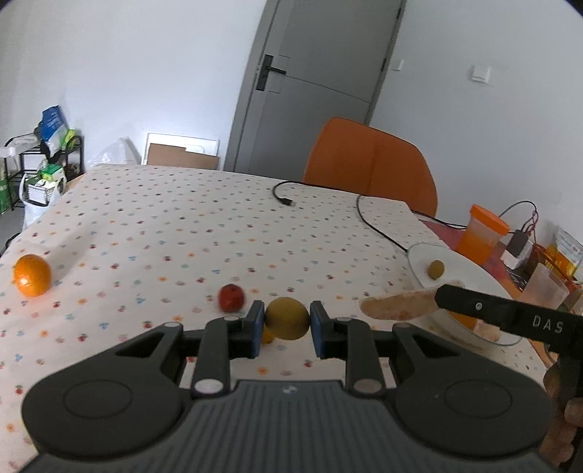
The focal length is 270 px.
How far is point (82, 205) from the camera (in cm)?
29.2
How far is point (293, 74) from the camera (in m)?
1.416
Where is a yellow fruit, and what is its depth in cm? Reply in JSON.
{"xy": [286, 316], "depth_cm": 13.5}
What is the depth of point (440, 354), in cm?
7.5
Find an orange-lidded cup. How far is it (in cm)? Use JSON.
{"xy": [484, 230], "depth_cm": 45.1}
